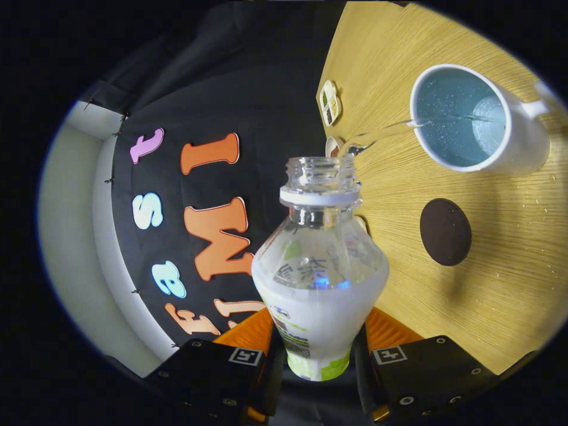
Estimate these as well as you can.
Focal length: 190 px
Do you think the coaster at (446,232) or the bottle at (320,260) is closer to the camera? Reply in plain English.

Looking at the coaster at (446,232) and the bottle at (320,260), what sits nearer the lens is the bottle.

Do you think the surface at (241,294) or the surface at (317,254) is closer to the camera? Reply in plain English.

Of the surface at (241,294) and the surface at (317,254), the camera is closer to the surface at (317,254).

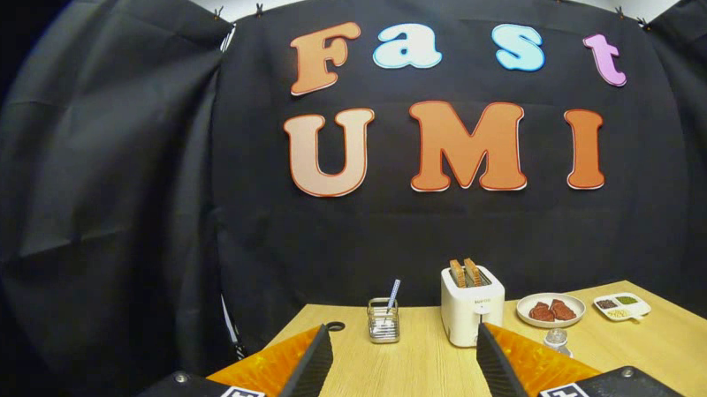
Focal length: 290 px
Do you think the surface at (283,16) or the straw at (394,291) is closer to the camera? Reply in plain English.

Looking at the surface at (283,16) and the straw at (394,291), what sits nearer the lens is the straw at (394,291).

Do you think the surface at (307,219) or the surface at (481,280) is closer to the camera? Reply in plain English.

Of the surface at (307,219) and the surface at (481,280), the camera is closer to the surface at (481,280).

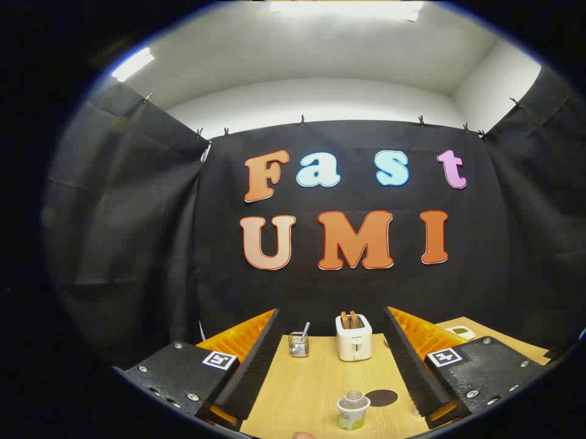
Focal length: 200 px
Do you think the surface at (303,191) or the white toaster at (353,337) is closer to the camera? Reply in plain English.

Looking at the surface at (303,191) and the white toaster at (353,337), what sits nearer the lens is the white toaster at (353,337).

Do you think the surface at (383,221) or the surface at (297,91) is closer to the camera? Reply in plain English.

Of the surface at (383,221) and the surface at (297,91), the camera is closer to the surface at (383,221).

